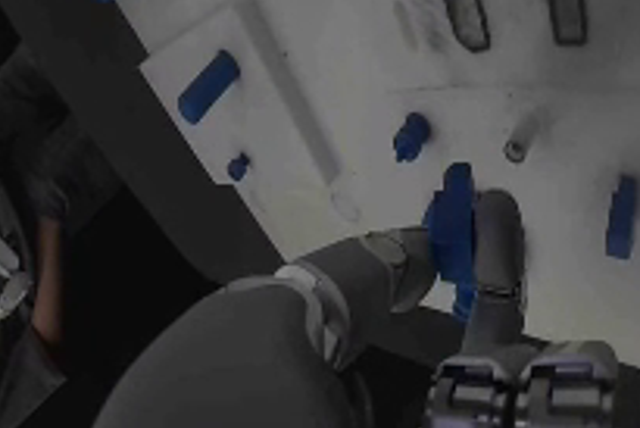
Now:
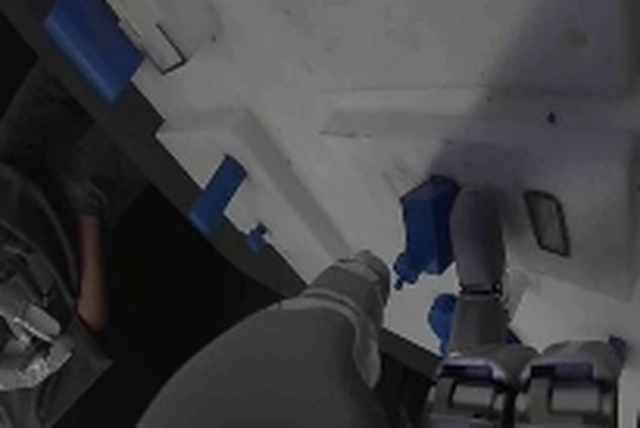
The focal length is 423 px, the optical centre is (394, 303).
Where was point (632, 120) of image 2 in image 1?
out of view
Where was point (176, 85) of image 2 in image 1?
out of view
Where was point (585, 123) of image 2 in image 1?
out of view
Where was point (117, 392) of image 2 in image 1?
[68, 412]
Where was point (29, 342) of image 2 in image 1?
out of view
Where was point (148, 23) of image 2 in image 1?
out of view
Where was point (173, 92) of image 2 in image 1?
out of view
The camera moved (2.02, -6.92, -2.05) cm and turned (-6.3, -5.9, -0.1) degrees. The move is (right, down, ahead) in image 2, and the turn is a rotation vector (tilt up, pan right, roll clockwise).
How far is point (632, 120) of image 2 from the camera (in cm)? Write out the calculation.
Match in image 1: out of view, so can't triangulate
Depth ≈ 8.7 cm
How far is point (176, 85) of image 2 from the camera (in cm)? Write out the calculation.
Match in image 1: out of view, so can't triangulate
Depth ≈ 23.1 cm
